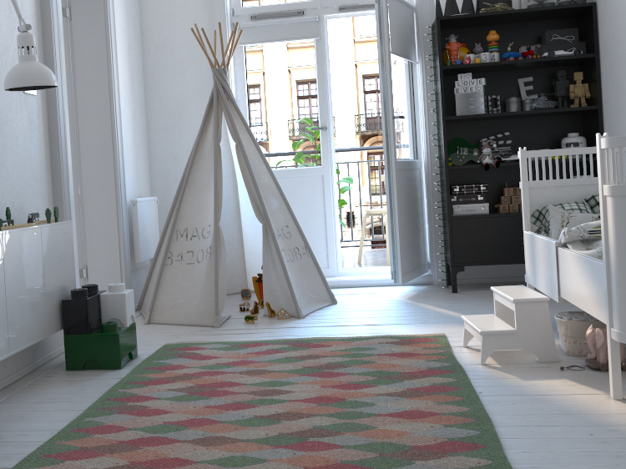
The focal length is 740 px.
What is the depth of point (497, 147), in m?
4.665
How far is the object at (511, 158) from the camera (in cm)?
453.2
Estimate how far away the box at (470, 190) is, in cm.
464.8
